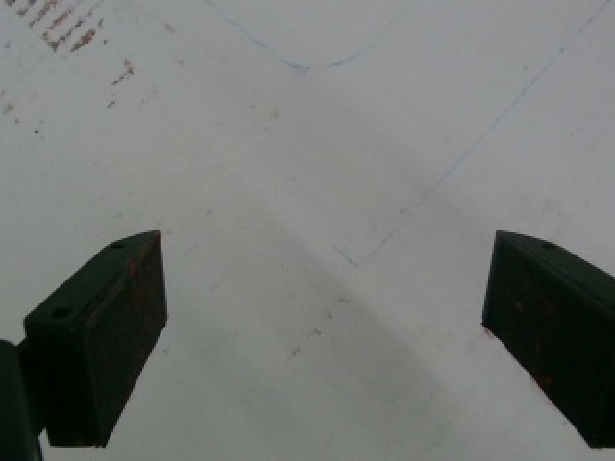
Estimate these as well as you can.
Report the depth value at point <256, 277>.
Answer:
19.8 centimeters.
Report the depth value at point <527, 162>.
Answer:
20.6 centimeters.
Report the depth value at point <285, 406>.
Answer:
18.5 centimeters.
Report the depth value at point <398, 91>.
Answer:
21.7 centimeters.
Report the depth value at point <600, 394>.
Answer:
7.2 centimeters.
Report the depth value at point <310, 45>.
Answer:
22.5 centimeters.
